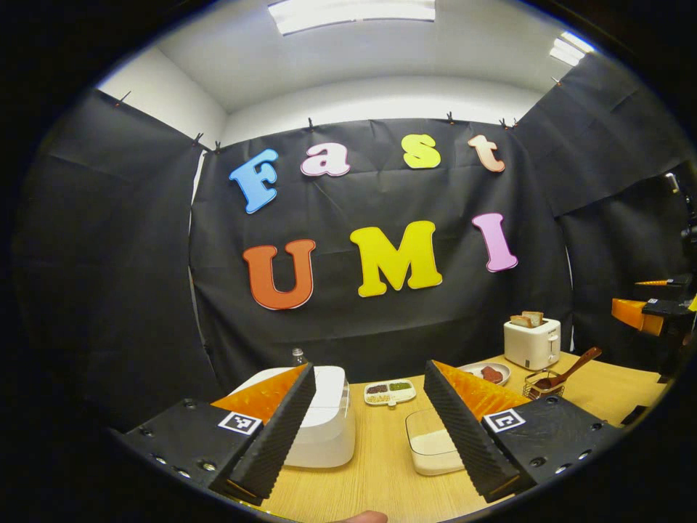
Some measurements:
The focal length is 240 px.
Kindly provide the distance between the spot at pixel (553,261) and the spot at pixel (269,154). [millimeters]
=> 1405 mm.
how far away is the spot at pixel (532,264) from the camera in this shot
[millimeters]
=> 743 mm.
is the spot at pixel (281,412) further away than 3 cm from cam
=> Yes.
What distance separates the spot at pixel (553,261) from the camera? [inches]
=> 27.3 in.
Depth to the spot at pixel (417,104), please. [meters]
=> 1.075 m.
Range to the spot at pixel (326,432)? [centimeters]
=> 24.3 cm.
